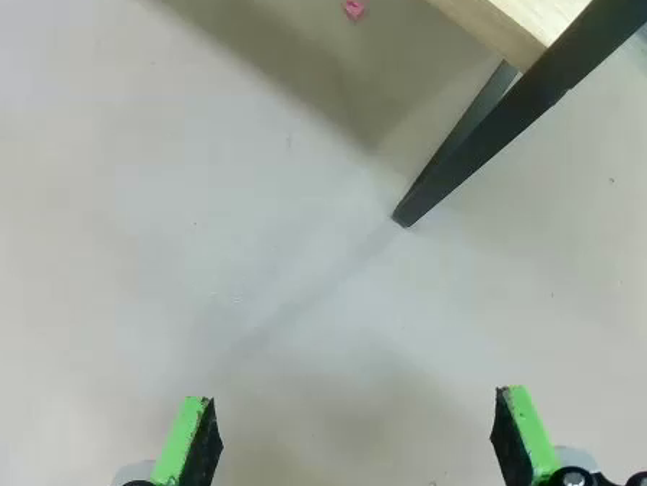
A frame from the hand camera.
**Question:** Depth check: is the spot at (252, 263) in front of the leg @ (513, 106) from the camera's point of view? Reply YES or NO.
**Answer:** NO

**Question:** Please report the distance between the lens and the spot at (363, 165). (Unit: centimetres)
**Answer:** 27.1 centimetres from the camera.

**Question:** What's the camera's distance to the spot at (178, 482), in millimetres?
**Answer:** 99 millimetres, roughly.

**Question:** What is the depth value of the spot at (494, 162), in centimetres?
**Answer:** Roughly 27.9 centimetres from the viewpoint.

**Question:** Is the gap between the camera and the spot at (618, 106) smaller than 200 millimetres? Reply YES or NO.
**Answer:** NO

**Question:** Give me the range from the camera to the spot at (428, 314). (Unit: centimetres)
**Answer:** I'd say 26.1 centimetres.

